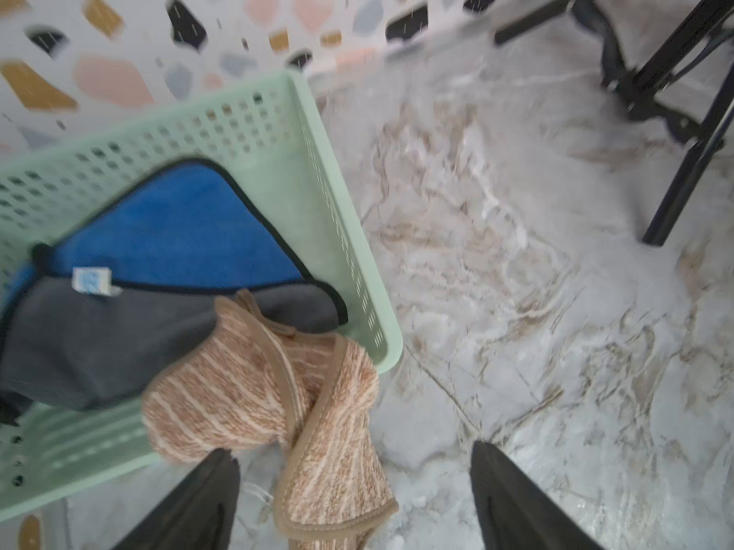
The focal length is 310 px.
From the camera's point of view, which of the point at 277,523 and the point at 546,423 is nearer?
the point at 277,523

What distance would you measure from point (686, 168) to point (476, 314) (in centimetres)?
20.0

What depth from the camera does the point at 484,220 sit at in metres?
0.31

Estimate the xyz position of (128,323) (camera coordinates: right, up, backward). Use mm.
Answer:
(-218, -42, -272)

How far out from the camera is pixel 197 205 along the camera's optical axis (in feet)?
0.99

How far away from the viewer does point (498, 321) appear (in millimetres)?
285

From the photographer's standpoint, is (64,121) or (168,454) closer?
(168,454)

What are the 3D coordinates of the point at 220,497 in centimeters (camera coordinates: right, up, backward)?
(-3.9, -5.6, -8.0)

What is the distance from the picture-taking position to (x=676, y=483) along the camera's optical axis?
9.83 inches

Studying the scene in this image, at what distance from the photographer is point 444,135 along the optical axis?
0.34 meters

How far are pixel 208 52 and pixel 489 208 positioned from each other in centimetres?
31.3

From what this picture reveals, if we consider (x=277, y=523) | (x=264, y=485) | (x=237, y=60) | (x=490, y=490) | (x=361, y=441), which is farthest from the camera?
(x=237, y=60)

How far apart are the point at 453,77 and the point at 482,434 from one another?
1.150 ft

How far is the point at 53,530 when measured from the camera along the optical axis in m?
0.24

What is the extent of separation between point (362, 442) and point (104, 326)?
0.25m

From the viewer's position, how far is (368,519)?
0.19 meters

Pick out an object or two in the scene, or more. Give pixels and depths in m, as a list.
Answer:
- blue cloth [177,228]: 0.297 m
- basket [349,228]: 0.223 m
- dishcloth [301,390]: 0.181 m
- grey cloth [101,343]: 0.261 m

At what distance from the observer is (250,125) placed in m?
0.29
